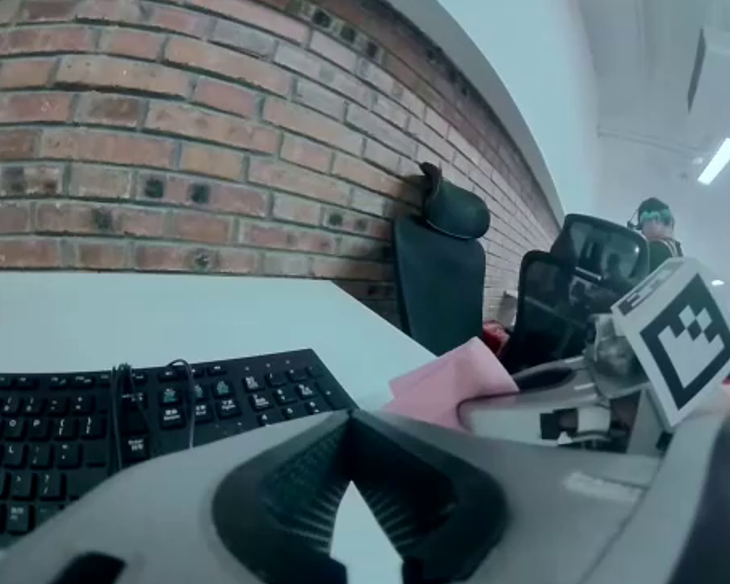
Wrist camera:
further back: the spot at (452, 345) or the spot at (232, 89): The spot at (452, 345)
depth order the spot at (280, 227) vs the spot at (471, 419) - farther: The spot at (280, 227)
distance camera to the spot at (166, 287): 31.5 cm
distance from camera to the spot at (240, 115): 33.9 cm
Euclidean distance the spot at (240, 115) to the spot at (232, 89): 4.9 cm
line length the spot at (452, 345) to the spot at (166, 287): 65.4 cm
